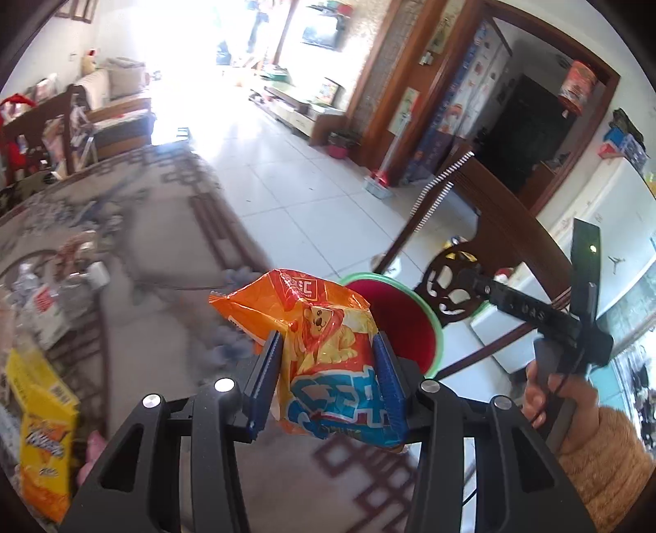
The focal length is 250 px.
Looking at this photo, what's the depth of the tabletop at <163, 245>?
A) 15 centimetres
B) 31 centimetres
B)

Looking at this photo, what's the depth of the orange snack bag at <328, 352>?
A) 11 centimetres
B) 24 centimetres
A)

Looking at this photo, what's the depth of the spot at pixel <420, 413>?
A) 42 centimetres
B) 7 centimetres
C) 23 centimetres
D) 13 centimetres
B)

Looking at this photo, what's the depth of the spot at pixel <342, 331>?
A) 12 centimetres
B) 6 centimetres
A)

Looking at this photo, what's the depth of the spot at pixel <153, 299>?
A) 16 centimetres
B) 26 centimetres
B)

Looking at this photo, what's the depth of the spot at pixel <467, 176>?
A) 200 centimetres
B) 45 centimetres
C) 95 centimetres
B)

